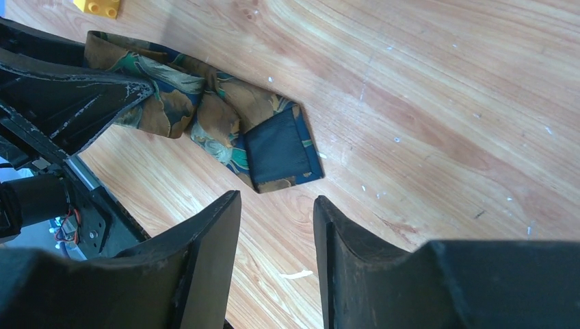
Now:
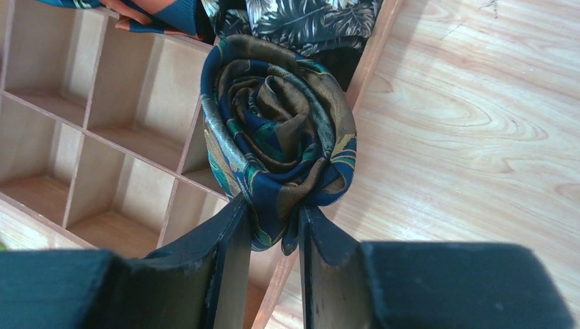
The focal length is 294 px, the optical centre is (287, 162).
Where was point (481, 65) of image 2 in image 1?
out of view
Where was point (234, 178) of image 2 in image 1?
moved
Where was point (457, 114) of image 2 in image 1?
out of view
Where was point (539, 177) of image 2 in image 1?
out of view
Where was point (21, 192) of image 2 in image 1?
out of view
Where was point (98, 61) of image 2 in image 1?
out of view
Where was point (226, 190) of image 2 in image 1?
moved
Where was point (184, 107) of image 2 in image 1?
out of view
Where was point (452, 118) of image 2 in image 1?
out of view
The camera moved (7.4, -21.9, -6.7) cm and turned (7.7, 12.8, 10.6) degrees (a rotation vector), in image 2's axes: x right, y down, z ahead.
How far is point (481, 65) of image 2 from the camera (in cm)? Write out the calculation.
In image 1: out of view, so can't triangulate
Depth ≈ 18.0 cm
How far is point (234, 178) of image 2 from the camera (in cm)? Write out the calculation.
In image 1: it moved, so can't triangulate
Depth ≈ 12.7 cm
